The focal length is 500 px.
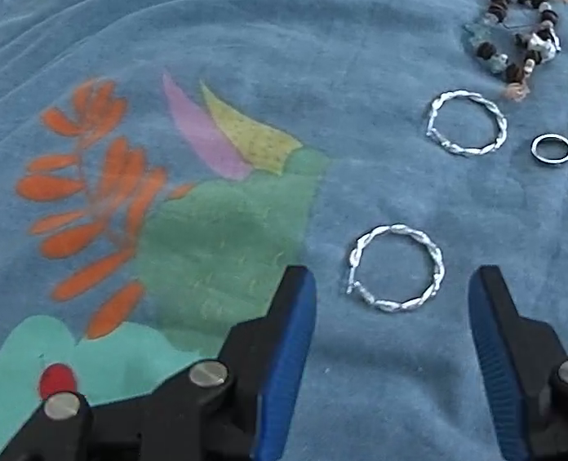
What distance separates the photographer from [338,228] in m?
0.216

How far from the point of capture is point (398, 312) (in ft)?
0.645

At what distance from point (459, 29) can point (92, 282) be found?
238mm

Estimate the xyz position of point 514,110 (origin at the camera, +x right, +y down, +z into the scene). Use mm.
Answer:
(117, -60, 232)

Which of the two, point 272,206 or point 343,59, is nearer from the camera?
point 272,206

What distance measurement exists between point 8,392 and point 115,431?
0.549ft

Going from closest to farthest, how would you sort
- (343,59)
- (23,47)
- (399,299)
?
(399,299) < (343,59) < (23,47)

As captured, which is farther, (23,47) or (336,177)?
(23,47)

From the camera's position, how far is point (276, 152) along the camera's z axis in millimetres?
238

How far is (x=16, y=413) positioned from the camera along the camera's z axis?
7.85 inches

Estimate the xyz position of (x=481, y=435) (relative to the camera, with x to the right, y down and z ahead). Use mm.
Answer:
(70, 81, 169)

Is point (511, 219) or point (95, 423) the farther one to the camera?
point (511, 219)

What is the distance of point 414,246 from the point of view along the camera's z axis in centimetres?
20.9

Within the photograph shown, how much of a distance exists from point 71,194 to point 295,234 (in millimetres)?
122

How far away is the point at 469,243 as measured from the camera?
8.08 inches

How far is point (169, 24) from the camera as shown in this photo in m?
0.289

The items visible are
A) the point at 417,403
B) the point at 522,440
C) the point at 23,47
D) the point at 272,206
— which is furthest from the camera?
the point at 23,47

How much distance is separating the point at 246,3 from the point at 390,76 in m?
0.105

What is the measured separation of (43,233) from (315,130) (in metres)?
0.150

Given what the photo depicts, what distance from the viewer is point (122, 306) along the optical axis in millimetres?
216

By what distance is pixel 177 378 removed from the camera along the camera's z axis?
85mm

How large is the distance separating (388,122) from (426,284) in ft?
0.275

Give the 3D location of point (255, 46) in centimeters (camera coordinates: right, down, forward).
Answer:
(-1.9, -10.2, 26.9)
